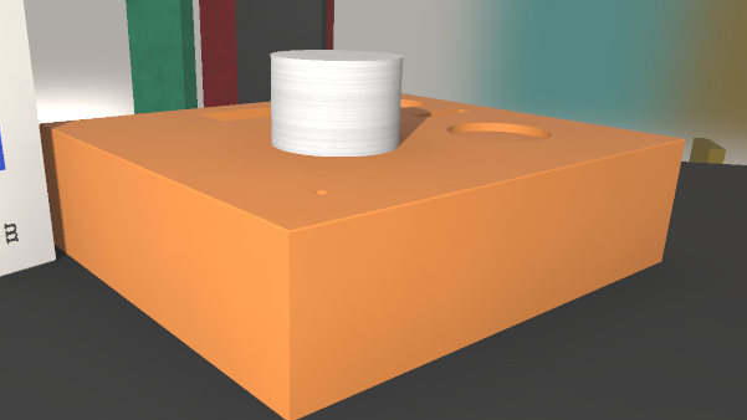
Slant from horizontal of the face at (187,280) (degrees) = 90 deg
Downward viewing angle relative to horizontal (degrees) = 17 deg
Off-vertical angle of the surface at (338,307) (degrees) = 0 deg
